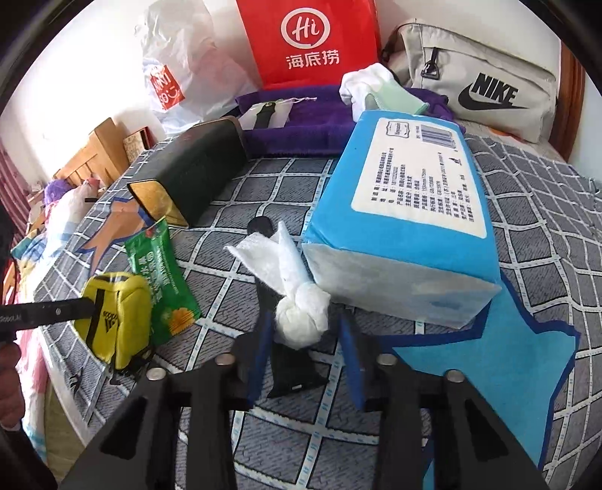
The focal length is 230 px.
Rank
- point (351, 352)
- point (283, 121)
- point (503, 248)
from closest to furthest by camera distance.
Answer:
1. point (351, 352)
2. point (503, 248)
3. point (283, 121)

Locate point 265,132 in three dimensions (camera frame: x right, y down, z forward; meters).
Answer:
(-0.044, -0.135, 0.224)

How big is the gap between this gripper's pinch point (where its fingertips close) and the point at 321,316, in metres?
0.024

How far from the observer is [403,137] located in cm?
12.9

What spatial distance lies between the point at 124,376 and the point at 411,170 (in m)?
0.238

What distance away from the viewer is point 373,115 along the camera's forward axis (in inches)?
6.21

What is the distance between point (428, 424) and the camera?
0.081 metres

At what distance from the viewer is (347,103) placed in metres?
0.298

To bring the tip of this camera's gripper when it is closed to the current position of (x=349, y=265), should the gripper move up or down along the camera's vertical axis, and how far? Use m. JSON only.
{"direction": "up", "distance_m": 0.033}

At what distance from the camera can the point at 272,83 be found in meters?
0.356

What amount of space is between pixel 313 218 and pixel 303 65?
38.1cm

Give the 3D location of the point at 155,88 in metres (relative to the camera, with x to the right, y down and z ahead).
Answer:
(-0.313, -0.349, 0.306)

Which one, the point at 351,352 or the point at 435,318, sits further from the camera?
the point at 435,318

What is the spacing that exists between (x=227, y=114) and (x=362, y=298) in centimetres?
36.6

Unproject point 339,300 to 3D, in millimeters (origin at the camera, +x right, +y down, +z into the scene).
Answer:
(19, 25, 127)

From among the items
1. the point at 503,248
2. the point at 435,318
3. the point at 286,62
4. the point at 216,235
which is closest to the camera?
the point at 435,318

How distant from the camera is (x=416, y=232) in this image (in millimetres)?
85

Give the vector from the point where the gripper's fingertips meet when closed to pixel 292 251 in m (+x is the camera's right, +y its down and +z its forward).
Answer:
(-0.009, -0.039, 0.009)

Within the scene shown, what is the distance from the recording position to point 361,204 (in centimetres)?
9.8

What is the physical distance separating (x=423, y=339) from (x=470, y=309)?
3.2 cm

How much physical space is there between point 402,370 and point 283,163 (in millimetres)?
224

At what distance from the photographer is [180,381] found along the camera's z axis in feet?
0.216

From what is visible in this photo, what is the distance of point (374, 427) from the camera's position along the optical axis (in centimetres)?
8.7

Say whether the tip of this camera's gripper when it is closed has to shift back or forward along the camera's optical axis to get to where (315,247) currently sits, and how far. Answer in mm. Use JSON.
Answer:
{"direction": "back", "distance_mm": 35}

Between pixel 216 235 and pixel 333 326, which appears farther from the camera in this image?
pixel 216 235

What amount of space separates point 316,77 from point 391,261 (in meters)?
0.400

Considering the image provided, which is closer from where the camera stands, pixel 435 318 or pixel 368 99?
pixel 435 318
